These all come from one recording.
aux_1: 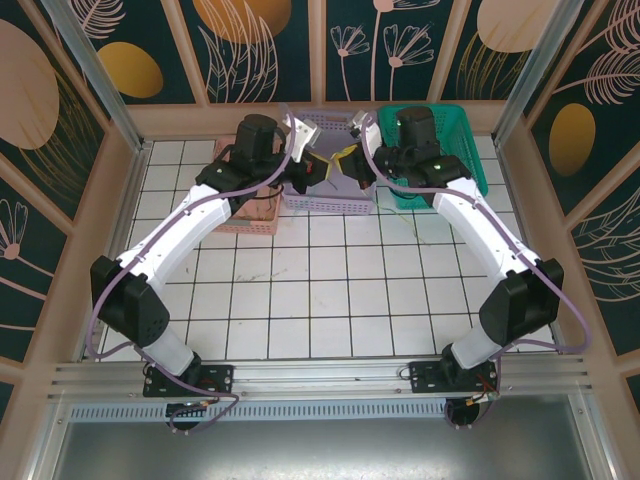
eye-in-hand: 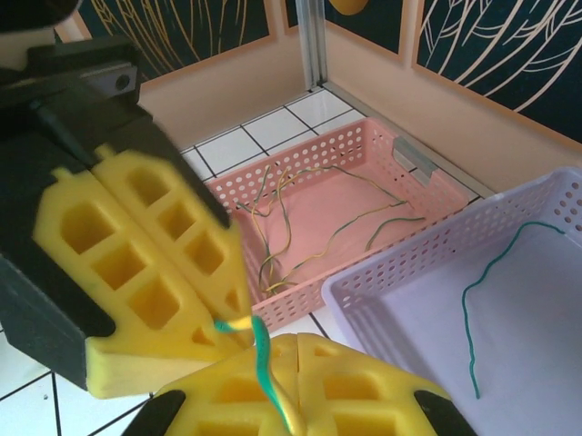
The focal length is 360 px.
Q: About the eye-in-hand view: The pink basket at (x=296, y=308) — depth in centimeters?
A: 40.5 cm.
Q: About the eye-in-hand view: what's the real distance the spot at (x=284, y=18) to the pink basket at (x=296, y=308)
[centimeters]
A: 58.5 cm.
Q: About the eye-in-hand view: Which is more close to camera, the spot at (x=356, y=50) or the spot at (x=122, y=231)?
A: The spot at (x=122, y=231).
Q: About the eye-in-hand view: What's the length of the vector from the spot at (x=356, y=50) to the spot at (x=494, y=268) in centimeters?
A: 46.6 cm.
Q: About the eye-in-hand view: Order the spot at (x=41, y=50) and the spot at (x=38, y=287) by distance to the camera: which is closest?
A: The spot at (x=38, y=287).
